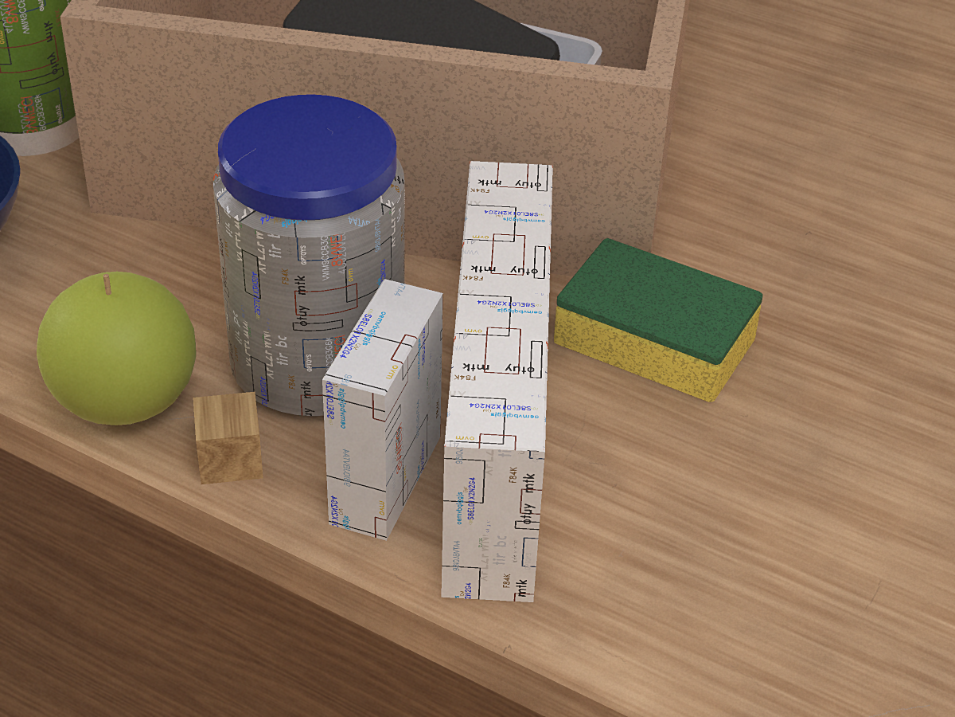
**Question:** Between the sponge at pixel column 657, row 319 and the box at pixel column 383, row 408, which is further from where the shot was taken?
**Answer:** The sponge.

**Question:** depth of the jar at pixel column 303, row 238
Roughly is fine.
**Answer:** 28 inches.

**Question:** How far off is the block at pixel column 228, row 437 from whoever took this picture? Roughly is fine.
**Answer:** 29 inches.

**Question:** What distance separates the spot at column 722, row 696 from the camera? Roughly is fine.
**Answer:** 27 inches.

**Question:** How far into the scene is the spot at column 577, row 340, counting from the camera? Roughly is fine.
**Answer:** 33 inches.

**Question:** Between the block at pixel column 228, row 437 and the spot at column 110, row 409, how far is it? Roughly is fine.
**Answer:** 2 inches.

